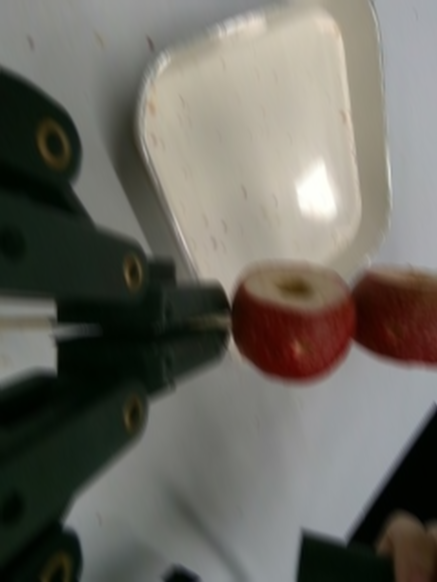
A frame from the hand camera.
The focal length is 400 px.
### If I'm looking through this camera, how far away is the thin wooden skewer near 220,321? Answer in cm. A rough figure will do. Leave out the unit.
10

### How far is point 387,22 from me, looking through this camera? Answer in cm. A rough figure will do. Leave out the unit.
23

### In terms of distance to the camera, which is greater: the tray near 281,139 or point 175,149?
tray near 281,139

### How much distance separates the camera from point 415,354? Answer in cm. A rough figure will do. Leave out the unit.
9

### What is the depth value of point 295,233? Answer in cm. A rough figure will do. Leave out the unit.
22

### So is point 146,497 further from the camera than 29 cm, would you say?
no

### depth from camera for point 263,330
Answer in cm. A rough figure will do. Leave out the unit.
9

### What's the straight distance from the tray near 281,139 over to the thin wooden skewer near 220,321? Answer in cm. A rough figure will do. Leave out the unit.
13

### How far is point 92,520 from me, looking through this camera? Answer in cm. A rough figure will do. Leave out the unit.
19

